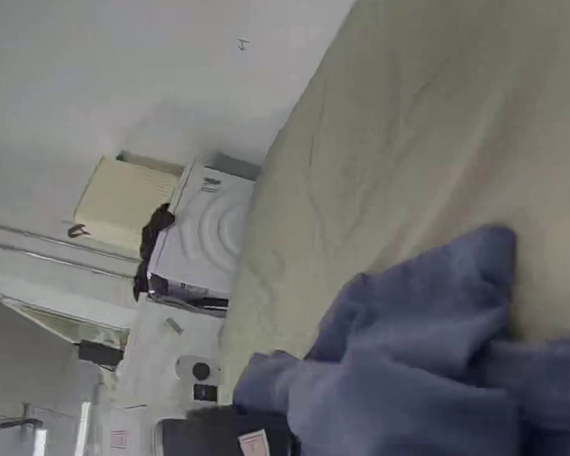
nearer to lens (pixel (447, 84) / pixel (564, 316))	Pixel (564, 316)
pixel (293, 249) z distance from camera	0.43 m
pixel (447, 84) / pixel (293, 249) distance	0.28 m
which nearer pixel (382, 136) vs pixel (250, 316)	Pixel (382, 136)
